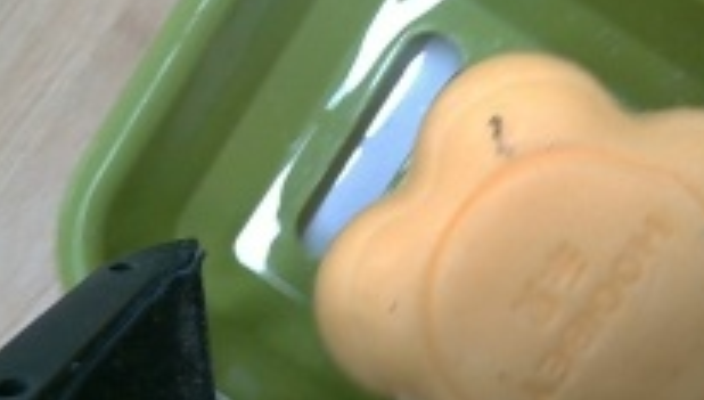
For this image, is the spot at pixel column 623, row 275 less than 47 mm away from the camera? Return JSON.
Answer:
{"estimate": false}
If I'm looking through this camera, how far away is the spot at pixel column 562, row 326, in millimetres? Return JSON.
Answer:
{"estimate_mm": 84}
how far away is the spot at pixel column 510, row 323 from the camera in this shot
Use millimetres. Return JSON.
Answer:
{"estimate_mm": 85}
Please verify whether the lens is less than 50 mm from the spot at pixel column 674, row 299. Return JSON.
Answer:
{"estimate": false}
Please report the distance between the lens and the spot at pixel column 579, row 292. Use millimetres. Return JSON.
Answer:
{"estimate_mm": 83}
How far away does the spot at pixel column 610, row 18 sit from the point where this was shot, in millimetres? Return JSON.
Answer:
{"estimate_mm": 111}
Tell me if the spot at pixel column 203, row 5 is nearer to the camera than 300 mm. Return JSON.
Answer:
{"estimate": true}
Could you tell me how far apart the spot at pixel column 562, row 326 and the spot at pixel column 674, row 299 really are, in millimetres? Return JSON.
Answer:
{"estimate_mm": 13}
